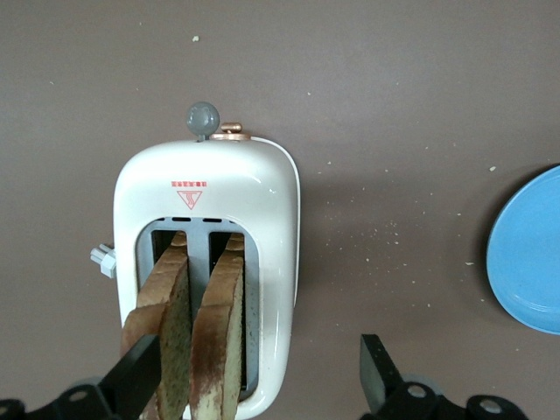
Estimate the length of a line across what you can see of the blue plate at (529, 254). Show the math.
True size ≈ 15.7 cm
Edge pixels: (522, 186), (522, 323)
Size in pixels = 323 − 186 = 137 px
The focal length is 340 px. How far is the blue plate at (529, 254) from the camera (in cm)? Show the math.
Depth = focal length × true size ÷ size in pixels = 340 × 15.7 ÷ 137 = 39.0 cm
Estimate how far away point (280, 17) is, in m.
0.348
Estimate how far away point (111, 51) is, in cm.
36.5
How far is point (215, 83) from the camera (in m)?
0.366
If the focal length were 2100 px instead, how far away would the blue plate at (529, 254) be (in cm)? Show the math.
Depth = focal length × true size ÷ size in pixels = 2100 × 15.7 ÷ 137 = 240.7 cm
